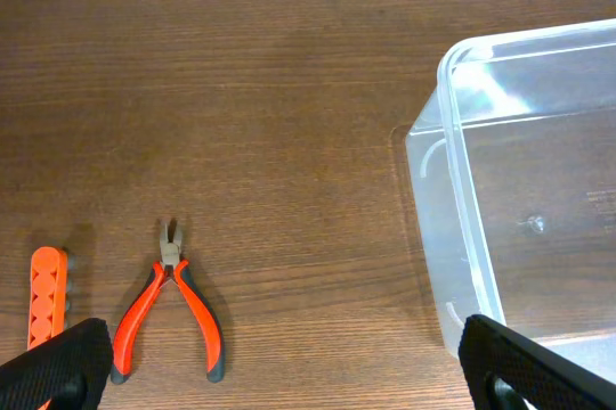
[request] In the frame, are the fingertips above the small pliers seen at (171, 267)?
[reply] no
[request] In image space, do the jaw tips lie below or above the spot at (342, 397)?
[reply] above
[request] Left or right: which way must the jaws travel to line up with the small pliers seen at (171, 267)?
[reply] left
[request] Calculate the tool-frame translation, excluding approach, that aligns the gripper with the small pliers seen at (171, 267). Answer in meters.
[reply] 0.082 left / 0.081 down
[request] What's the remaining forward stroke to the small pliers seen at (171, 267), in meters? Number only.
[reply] 0.143
